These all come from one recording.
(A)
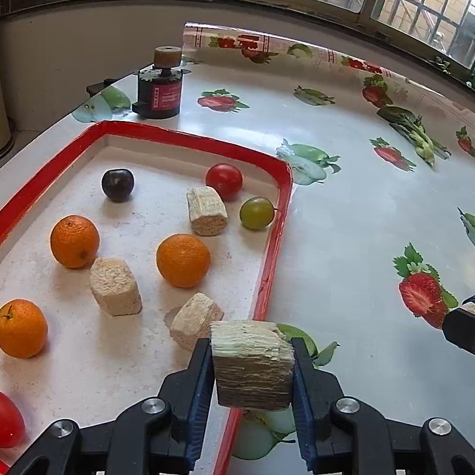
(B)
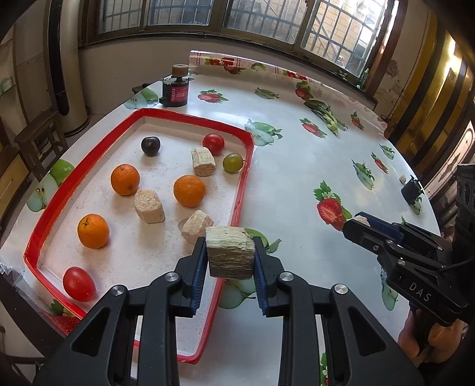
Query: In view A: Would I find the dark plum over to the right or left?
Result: left
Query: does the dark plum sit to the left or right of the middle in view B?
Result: left
